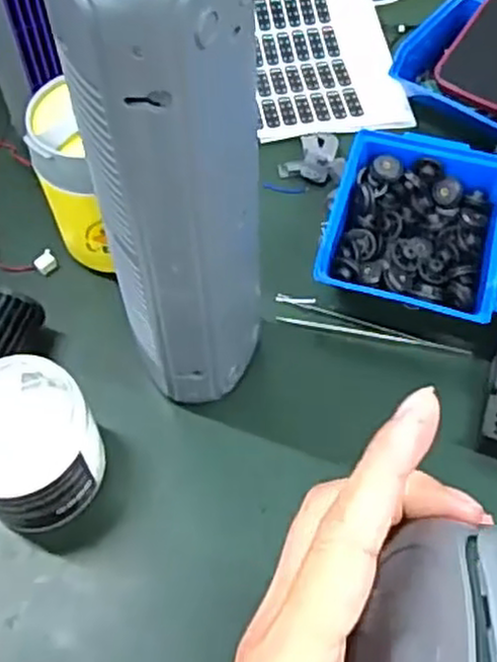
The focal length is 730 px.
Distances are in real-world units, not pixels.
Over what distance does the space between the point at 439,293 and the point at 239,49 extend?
0.880ft

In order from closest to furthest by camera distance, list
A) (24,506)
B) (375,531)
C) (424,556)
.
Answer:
(375,531) < (424,556) < (24,506)

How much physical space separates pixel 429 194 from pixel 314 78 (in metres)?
0.193

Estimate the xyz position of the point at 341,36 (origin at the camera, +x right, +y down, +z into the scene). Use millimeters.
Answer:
(91, -288, 669)

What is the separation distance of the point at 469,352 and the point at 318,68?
0.315 m

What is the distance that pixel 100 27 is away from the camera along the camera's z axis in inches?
9.52

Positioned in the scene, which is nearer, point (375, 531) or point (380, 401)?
point (375, 531)

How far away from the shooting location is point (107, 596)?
453 mm

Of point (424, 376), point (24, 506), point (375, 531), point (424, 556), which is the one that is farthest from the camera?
point (424, 376)

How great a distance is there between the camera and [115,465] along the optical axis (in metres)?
0.480

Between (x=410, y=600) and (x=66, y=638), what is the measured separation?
250 millimetres

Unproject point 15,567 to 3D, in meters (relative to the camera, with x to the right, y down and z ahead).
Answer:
(-0.132, 0.129, 0.450)

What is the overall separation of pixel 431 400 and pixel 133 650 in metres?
0.283

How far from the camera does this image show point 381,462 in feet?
0.767

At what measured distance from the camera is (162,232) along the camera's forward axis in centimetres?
33.9

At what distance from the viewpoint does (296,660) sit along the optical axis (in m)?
0.232

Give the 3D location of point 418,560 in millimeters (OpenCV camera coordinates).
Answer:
(56, 72, 259)

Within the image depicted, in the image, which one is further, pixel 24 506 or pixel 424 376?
pixel 424 376

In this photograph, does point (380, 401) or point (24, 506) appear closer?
point (24, 506)

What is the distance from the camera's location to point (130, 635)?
1.475ft

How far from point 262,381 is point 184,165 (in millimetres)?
233

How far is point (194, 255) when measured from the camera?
357mm

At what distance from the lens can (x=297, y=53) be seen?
66.8 cm
